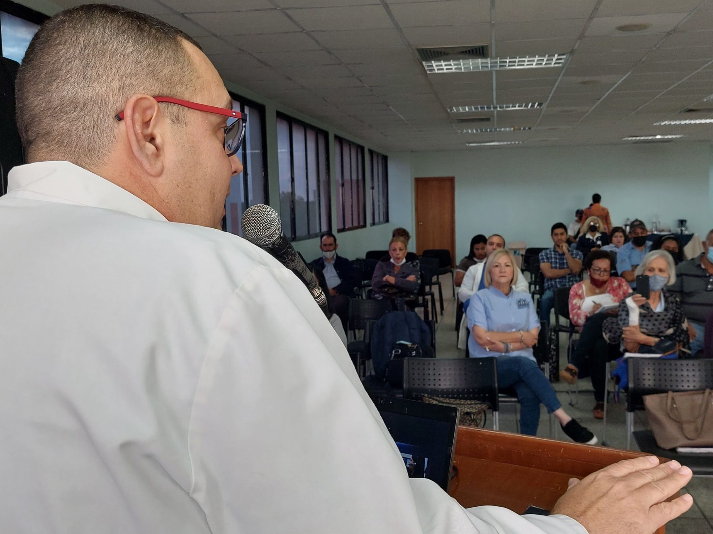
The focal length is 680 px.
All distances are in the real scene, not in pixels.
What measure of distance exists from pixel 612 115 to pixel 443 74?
16.6 ft

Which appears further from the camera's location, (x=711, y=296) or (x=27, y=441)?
(x=711, y=296)

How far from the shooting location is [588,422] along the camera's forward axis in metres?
4.85

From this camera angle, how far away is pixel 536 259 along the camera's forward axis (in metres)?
10.1

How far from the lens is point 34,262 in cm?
58

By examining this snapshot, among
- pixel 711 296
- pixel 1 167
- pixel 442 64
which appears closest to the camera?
pixel 1 167

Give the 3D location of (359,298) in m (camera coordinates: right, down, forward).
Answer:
(0.03, 0.33, 7.14)

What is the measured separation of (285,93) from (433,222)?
35.0ft

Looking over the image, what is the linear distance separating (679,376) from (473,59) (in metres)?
4.09

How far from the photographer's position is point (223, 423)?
1.65 ft

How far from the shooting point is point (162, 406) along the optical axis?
517mm

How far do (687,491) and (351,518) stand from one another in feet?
11.9

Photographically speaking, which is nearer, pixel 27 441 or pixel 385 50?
pixel 27 441

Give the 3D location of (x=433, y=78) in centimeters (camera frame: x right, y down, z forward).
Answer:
(86, -209, 752)

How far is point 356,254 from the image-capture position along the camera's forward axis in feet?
45.4

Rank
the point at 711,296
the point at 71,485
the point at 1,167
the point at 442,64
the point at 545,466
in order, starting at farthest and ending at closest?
the point at 442,64
the point at 711,296
the point at 1,167
the point at 545,466
the point at 71,485

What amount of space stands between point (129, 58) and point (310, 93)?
791 cm

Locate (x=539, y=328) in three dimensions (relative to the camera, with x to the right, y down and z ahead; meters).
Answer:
(1.34, 0.45, 4.91)

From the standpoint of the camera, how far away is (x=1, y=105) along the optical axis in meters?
2.05

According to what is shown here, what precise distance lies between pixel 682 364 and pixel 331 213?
8.75 meters

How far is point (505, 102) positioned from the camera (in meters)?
9.60

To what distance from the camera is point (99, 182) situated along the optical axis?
2.17ft

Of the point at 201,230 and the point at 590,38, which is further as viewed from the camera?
the point at 590,38
